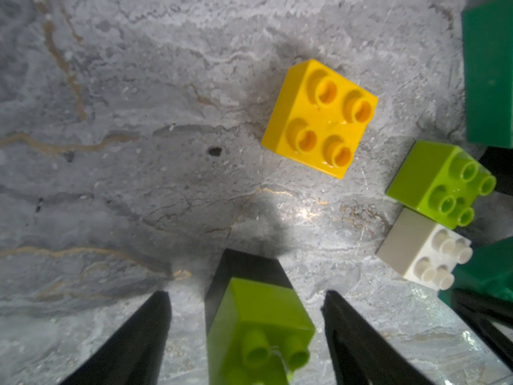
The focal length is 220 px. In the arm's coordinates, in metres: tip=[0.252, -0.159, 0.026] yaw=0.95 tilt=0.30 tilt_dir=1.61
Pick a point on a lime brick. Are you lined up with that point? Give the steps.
Lime brick: pixel (256, 326)
Where the gripper would land: (238, 276)
Offset right in the image ≈ -0.003 m
Offset up in the image ≈ 0.018 m (as if seen from straight overhead; perspective puts the point's pixel below the landing spot)
Image right, in the arm's axes = (cos(yaw), sin(yaw)) = (cos(0.95), sin(0.95)) = (0.582, 0.813)
Image up, in the arm's axes = (-sin(yaw), cos(yaw)) = (-0.813, 0.582)
Move = offset right * image right + offset up * image up = -0.003 * (0.582, 0.813) + 0.018 * (-0.813, 0.582) = (-0.016, 0.008) m
Target = tip + move = (0.252, -0.159) + (-0.016, 0.008) = (0.236, -0.151) m
Length of the move = sqrt((-0.016)^2 + 0.008^2) = 0.018 m
Lined up (within 0.02 m)? 0.018 < 0.02, so yes
